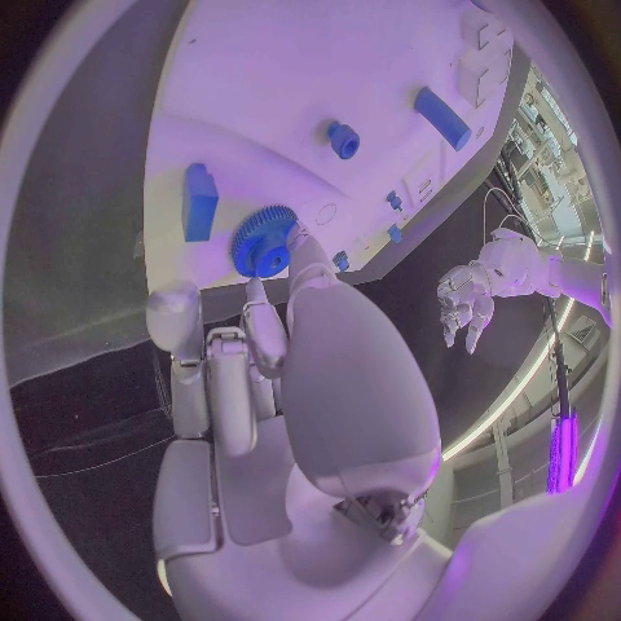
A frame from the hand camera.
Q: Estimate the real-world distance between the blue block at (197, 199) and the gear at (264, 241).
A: 6.2 cm
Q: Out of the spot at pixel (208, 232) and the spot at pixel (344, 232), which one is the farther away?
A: the spot at pixel (344, 232)
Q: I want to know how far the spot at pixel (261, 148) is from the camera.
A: 7.6 cm
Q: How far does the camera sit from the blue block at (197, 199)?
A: 5.6 cm
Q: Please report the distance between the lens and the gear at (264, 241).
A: 11.7 cm
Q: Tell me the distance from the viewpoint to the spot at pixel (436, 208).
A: 33.7 cm
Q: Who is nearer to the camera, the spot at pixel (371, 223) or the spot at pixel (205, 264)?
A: the spot at pixel (205, 264)
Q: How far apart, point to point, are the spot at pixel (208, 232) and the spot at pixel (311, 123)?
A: 6.7 cm
